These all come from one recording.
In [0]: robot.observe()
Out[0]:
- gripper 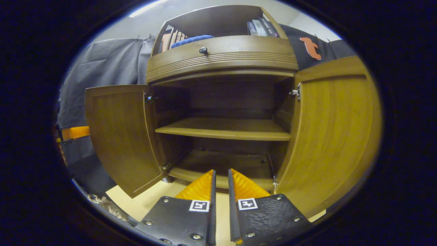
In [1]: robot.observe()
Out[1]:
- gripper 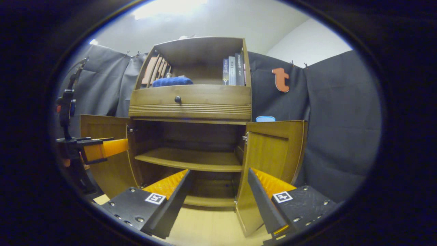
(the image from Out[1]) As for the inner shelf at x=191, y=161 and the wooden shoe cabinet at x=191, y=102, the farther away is the inner shelf.
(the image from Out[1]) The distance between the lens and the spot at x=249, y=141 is 35.9 centimeters.
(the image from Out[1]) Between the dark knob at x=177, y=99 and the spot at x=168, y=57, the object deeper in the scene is the spot at x=168, y=57.
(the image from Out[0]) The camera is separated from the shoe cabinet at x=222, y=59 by 25.9 centimeters.
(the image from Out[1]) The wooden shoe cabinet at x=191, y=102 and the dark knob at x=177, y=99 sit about 5.3 centimeters from each other.
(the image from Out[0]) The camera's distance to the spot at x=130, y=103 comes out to 27.9 centimeters.
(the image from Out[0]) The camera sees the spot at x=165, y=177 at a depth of 44.7 centimeters.
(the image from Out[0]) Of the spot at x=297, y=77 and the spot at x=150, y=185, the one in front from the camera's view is the spot at x=297, y=77.
